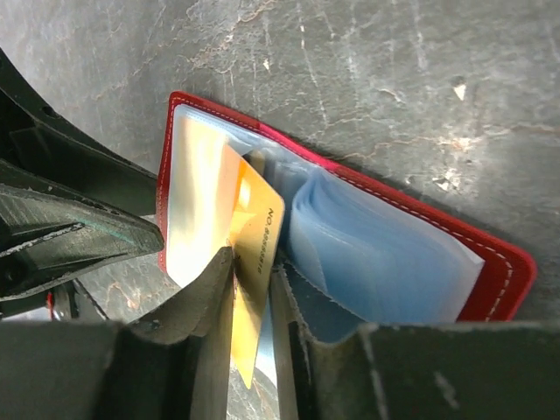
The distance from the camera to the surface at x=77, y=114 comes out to 314 mm.
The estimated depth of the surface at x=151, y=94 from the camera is 211 mm.
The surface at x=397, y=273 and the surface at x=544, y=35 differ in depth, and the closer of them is the surface at x=544, y=35.
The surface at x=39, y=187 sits 151 mm from the camera.
